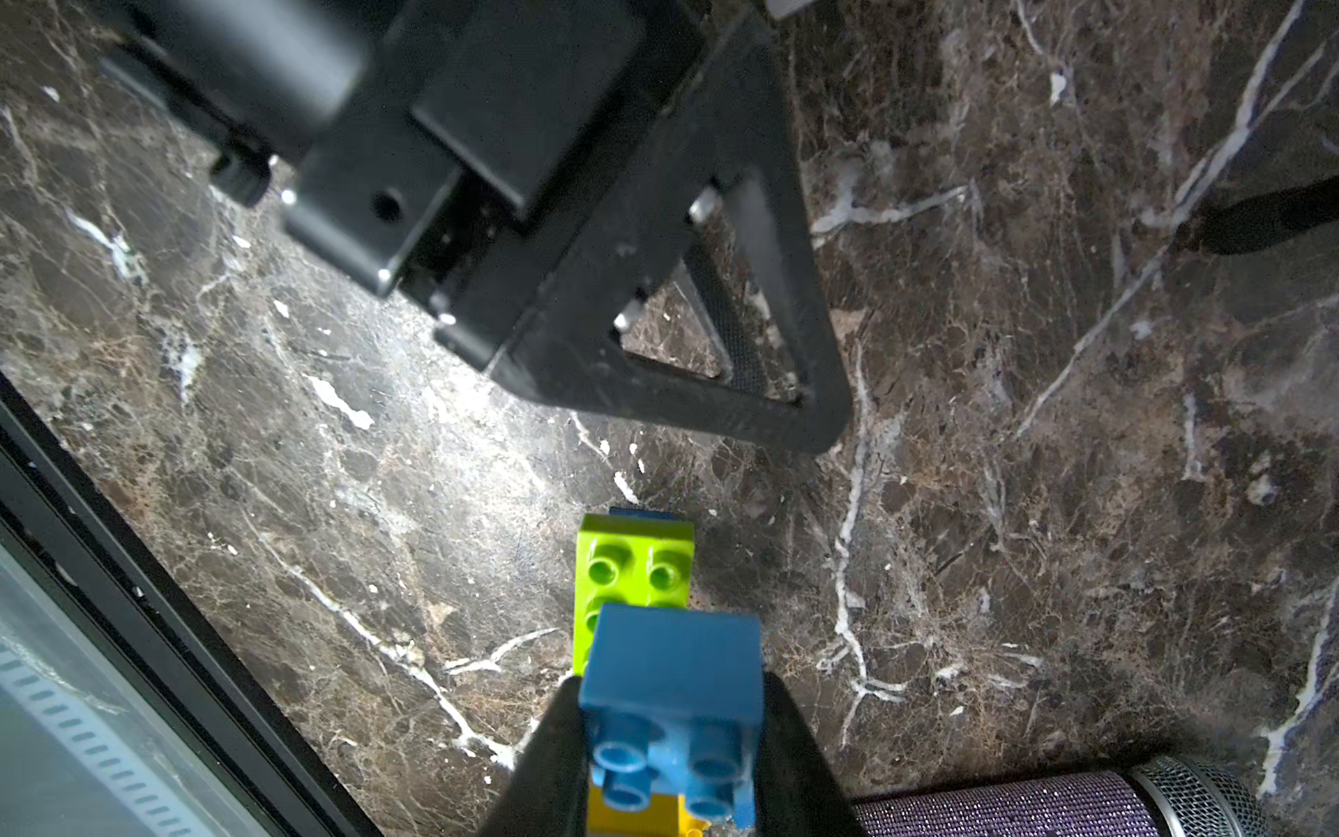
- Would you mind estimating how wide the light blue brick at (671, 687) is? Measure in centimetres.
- 3.0cm
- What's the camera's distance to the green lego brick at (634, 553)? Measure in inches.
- 4.9in
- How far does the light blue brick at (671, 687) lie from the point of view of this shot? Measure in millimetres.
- 81mm
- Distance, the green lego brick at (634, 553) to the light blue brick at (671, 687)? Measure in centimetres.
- 4.6cm
